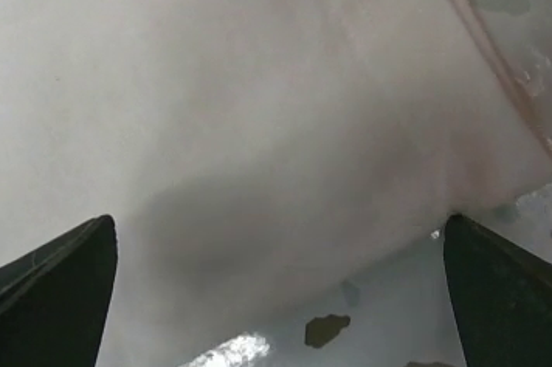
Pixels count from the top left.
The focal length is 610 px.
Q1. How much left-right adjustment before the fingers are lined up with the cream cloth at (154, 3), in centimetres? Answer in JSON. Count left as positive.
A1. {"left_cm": 3.2}

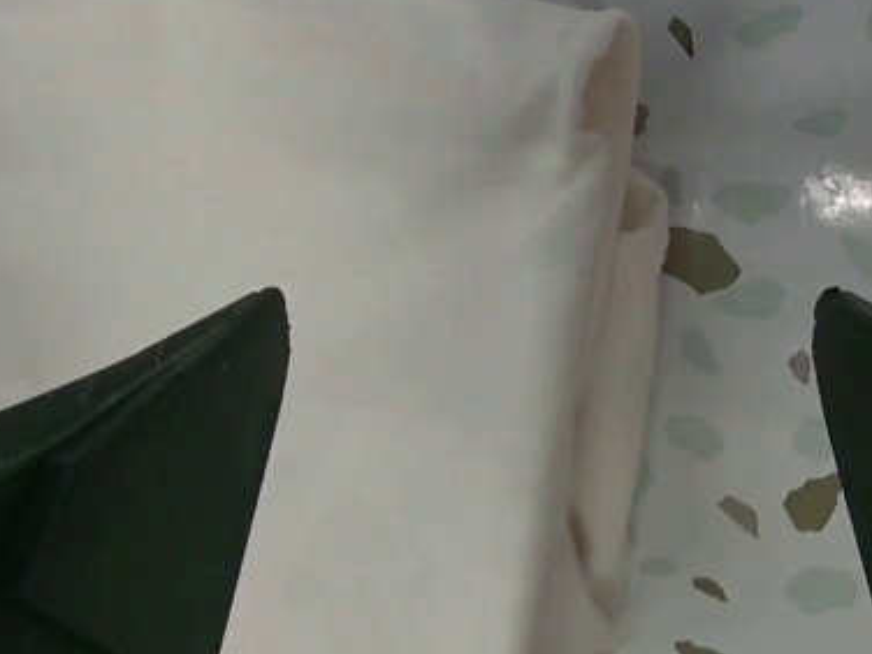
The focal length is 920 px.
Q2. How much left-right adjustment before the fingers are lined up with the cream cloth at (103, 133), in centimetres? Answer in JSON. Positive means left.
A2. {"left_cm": 12.6}

